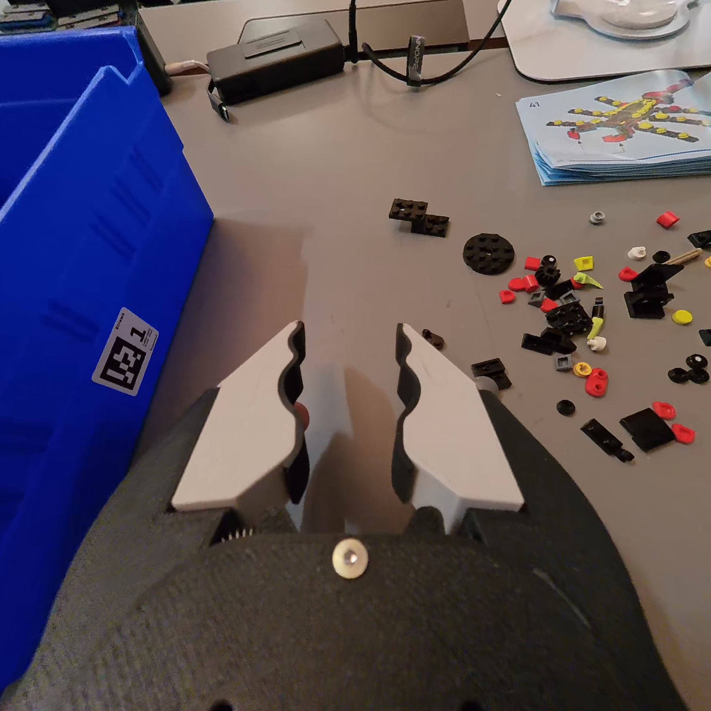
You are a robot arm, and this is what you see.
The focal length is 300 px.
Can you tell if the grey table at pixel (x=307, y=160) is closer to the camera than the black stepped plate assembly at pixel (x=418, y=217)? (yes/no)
No.
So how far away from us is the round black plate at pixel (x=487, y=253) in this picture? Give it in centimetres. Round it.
The depth is 20 cm.
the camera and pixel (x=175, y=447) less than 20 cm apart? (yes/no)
Yes.
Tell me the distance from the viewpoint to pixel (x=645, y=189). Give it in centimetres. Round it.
Estimated at 21 cm.
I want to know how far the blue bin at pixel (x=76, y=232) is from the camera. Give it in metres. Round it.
0.12 m from the camera.
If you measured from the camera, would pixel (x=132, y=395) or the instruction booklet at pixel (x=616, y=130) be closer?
Pixel (x=132, y=395) is the nearer one.
